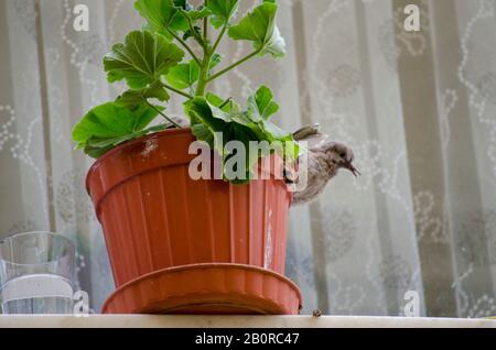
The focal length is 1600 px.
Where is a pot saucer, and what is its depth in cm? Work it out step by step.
Pixel: (208, 292)
Edges: (111, 294), (299, 292)
Size in the image = sqrt((299 - 111)^2 + (294 - 292)^2) = 188 px
Actual size ≈ 17.5 cm
Depth = focal length * actual size / size in the image = 1600 * 17.5 / 188 = 148.9 cm
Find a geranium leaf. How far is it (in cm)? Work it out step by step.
Pixel: (110, 126)
Edges: (73, 139), (162, 108)
Size in the image = sqrt((162 - 73)^2 + (139 - 108)^2) = 94 px
Actual size ≈ 9.4 cm
Depth = focal length * actual size / size in the image = 1600 * 9.4 / 94 = 160.0 cm
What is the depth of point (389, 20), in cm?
202.0
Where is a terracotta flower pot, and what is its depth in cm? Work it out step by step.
Pixel: (190, 233)
Edges: (88, 172), (300, 302)
Size in the image = sqrt((300 - 88)^2 + (302 - 172)^2) = 249 px
Actual size ≈ 23.8 cm
Depth = focal length * actual size / size in the image = 1600 * 23.8 / 249 = 152.9 cm
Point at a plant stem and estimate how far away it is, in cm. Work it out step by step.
Pixel: (234, 65)
Edges: (207, 80), (260, 50)
Size in the image = sqrt((260 - 207)^2 + (80 - 50)^2) = 61 px
Actual size ≈ 6.2 cm
Depth = focal length * actual size / size in the image = 1600 * 6.2 / 61 = 162.6 cm
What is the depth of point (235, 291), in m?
1.485
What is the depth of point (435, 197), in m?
1.951
